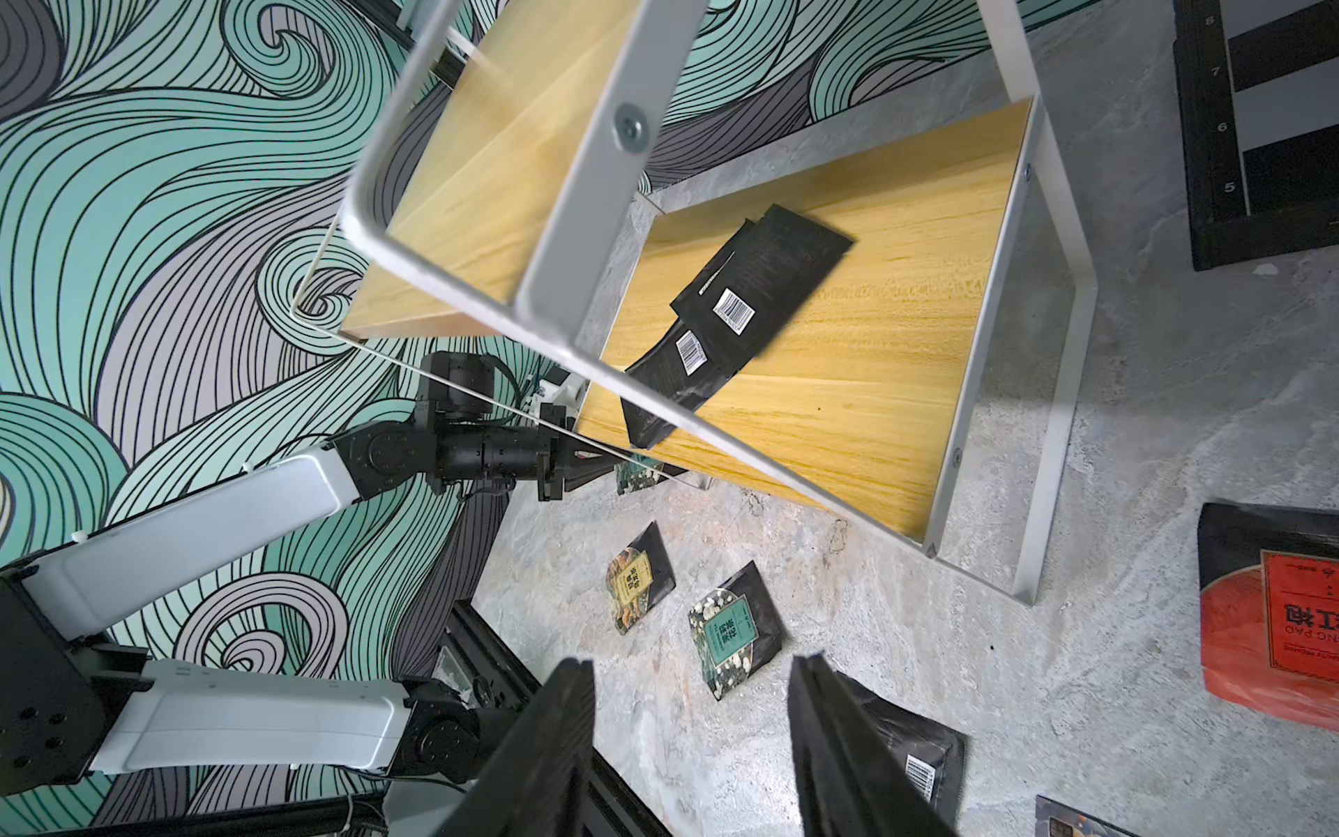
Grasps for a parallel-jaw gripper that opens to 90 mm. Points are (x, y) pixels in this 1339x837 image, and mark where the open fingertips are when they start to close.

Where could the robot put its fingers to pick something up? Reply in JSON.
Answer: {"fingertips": [[732, 511], [779, 406]]}

